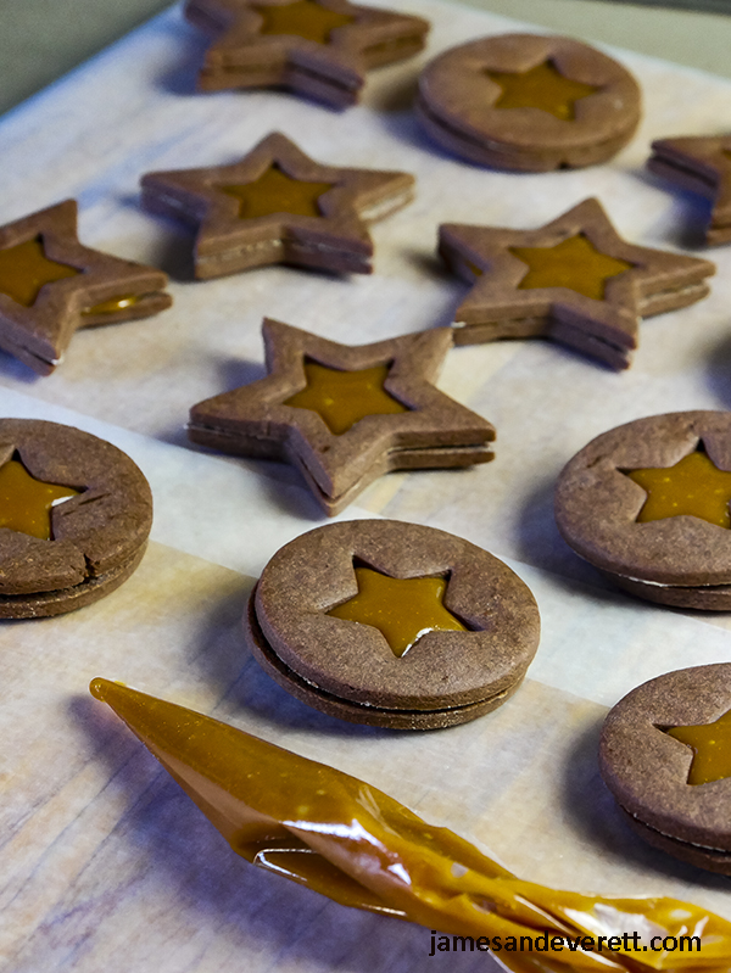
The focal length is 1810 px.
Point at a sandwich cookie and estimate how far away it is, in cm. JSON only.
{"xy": [391, 625], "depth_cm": 36.6}
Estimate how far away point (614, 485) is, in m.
0.401
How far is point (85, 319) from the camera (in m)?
0.455
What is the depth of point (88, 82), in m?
0.548
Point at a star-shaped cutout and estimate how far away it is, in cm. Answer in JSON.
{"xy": [368, 435], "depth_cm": 41.2}
